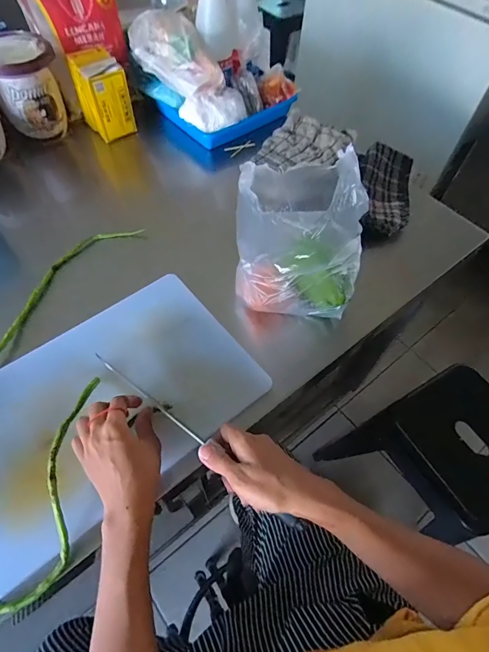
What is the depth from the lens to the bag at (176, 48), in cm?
68.4
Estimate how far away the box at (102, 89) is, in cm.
71.1
